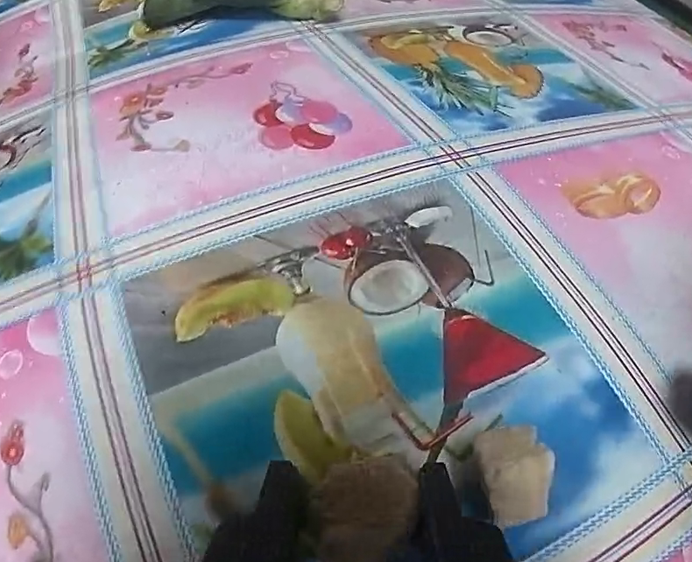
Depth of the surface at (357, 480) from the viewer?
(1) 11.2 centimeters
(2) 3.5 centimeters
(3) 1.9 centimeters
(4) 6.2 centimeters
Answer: (1)
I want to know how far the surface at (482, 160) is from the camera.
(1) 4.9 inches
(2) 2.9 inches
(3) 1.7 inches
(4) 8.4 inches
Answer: (4)
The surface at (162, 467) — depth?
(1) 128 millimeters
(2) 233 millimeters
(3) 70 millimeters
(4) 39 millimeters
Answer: (1)
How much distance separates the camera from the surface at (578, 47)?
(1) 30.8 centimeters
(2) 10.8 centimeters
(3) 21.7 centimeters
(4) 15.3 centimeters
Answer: (1)
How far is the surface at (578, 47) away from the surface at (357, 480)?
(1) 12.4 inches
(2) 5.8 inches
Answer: (1)
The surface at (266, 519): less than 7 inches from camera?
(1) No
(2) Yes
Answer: (2)
